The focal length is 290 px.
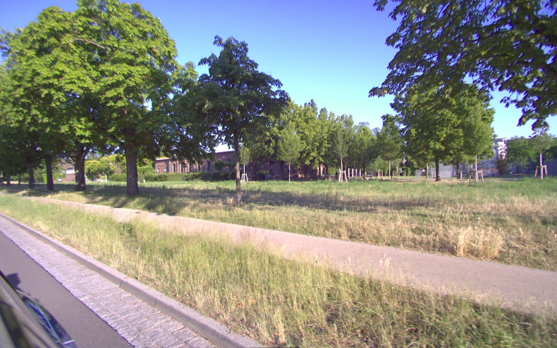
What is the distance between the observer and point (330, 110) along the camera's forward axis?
38.6m

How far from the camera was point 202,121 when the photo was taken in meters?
11.2

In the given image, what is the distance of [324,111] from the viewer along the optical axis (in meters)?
37.6

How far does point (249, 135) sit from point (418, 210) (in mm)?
6636

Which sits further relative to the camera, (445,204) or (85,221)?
(445,204)

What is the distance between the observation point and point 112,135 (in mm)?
17471

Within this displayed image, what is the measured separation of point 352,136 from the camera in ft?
138

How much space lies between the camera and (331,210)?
8.07m

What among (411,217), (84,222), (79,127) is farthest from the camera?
(79,127)

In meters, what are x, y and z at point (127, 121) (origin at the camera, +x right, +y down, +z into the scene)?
(-7.83, -2.70, 15.48)

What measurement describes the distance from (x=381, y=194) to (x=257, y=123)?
586 centimetres

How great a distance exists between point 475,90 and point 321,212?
6.26 meters

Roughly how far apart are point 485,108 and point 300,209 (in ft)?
85.3

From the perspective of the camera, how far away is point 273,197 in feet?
41.4

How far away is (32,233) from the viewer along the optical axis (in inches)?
297

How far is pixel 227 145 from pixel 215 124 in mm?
1104

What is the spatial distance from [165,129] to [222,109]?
4169 mm

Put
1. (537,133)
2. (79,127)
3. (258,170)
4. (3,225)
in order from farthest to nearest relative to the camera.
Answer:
1. (258,170)
2. (537,133)
3. (79,127)
4. (3,225)

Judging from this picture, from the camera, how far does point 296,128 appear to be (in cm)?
3811

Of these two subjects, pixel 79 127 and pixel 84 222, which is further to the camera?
pixel 79 127

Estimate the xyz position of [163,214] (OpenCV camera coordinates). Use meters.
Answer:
(-3.56, 1.30, 9.35)

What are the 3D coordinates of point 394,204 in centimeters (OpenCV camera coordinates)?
(377, 95, 907)

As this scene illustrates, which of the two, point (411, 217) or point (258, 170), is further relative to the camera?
point (258, 170)
